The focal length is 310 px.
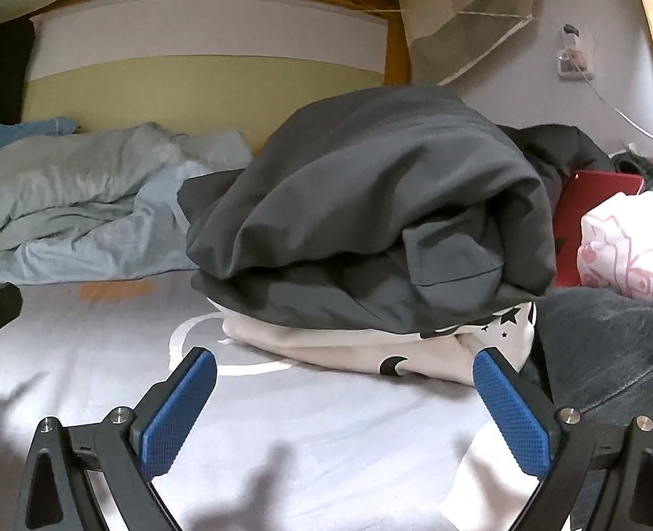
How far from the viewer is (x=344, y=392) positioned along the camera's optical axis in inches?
8.41

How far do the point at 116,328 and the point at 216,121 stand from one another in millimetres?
858

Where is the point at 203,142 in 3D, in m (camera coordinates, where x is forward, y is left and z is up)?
(0.701, 0.320, 0.313)

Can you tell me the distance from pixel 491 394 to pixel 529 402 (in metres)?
0.021

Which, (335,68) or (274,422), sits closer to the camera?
(274,422)

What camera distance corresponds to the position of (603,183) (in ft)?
0.854

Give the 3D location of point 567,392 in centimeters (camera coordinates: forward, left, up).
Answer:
(14.2, -15.4, -8.4)

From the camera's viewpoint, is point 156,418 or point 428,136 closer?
point 156,418

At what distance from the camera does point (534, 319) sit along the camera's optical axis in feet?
0.642

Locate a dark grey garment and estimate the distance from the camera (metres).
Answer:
(371,203), 0.155 metres

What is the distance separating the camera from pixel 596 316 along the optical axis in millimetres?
143

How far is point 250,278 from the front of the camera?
21.6 centimetres

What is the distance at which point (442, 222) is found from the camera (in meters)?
0.147

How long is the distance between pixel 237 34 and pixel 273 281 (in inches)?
42.08

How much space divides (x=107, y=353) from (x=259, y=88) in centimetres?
98.8

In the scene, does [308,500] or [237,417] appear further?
[237,417]

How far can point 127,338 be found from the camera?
0.850 ft

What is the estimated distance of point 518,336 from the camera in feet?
0.624
